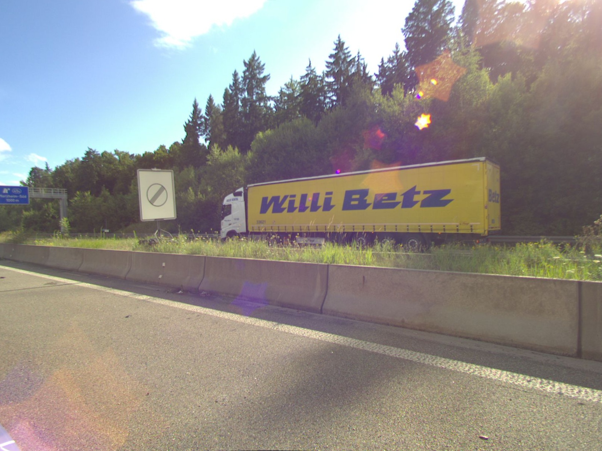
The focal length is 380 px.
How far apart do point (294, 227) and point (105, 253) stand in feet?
36.9

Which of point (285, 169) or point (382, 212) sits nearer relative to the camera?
point (382, 212)

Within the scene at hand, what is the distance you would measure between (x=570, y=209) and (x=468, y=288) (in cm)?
2096

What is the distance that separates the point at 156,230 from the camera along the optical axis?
5017cm

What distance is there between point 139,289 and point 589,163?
2368cm

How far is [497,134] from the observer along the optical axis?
79.9 feet

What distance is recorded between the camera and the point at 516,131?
23.2 meters

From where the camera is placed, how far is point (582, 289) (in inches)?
180

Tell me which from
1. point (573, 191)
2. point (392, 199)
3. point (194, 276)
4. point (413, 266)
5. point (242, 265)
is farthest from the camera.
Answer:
point (573, 191)

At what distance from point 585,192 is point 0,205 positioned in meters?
74.0

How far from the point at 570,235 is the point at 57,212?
83.1 metres

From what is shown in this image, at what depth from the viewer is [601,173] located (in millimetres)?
21297

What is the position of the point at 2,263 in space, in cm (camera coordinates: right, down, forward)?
(-1466, 182, 1745)

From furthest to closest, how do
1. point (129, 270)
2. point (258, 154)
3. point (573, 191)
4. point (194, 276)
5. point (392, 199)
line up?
point (258, 154)
point (573, 191)
point (392, 199)
point (129, 270)
point (194, 276)

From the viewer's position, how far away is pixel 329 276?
6674 millimetres

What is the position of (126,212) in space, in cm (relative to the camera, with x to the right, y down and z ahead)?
(-2807, -206, 5853)

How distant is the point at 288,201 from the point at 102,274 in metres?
11.9

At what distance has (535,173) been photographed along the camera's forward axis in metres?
14.5

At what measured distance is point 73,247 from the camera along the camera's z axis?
14098 mm

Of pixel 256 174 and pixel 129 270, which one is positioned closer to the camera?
pixel 129 270

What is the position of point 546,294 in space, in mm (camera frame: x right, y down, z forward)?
(2974, 820, 4805)

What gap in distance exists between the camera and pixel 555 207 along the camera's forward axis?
22.4 m

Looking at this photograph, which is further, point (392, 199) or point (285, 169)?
point (285, 169)
